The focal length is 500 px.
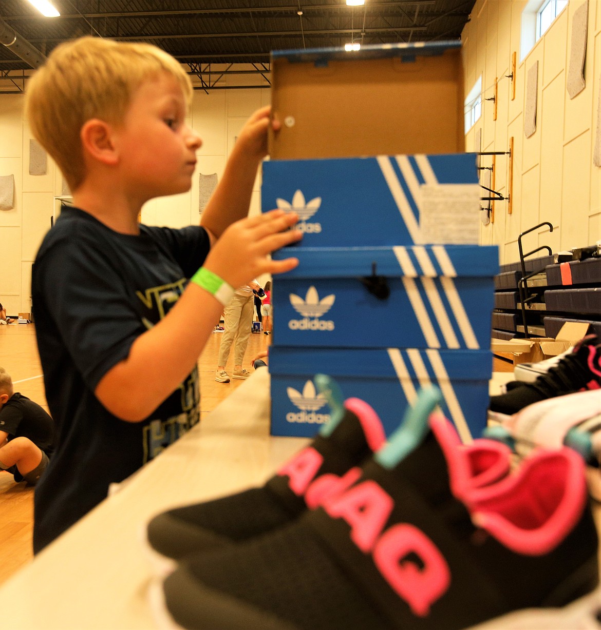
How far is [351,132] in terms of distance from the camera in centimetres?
81

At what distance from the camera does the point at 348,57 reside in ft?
2.59

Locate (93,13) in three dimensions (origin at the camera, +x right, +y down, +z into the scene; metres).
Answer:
(-3.23, -4.72, 7.81)

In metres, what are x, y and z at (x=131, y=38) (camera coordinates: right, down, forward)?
(-2.87, -4.70, 8.48)

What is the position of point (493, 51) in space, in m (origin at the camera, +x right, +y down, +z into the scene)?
(2.57, -3.52, 6.65)

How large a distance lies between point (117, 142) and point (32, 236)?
11.4m

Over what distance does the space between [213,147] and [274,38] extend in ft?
7.85

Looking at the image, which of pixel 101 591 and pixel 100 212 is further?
pixel 100 212

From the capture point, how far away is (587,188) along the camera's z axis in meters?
4.14

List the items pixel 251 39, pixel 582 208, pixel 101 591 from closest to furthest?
1. pixel 101 591
2. pixel 582 208
3. pixel 251 39

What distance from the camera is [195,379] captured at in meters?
0.87

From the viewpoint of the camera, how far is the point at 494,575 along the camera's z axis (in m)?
0.29

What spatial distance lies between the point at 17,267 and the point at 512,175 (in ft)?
32.4

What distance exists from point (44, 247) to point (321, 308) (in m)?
0.37

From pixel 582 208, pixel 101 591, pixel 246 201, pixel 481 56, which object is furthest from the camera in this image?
pixel 481 56

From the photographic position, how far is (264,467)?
1.94 ft

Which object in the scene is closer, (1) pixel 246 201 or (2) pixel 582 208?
(1) pixel 246 201

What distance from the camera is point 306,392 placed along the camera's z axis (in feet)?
2.33

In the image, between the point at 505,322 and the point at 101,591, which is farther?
the point at 505,322

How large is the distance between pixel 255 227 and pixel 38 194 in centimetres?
1165

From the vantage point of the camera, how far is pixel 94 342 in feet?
1.88

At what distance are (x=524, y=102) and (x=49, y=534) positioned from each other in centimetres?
622

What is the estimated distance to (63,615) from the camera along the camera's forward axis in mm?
321
